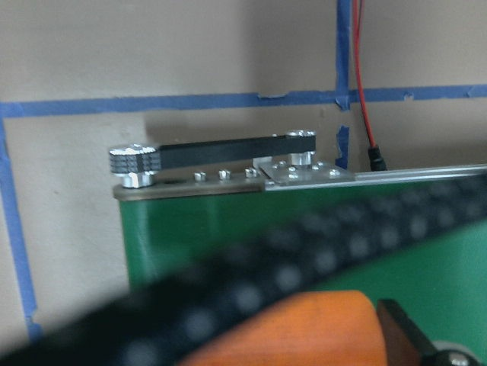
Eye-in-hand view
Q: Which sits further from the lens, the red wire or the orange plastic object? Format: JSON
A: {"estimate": "red wire"}
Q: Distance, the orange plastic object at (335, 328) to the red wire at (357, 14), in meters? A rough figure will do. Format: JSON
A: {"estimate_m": 0.21}
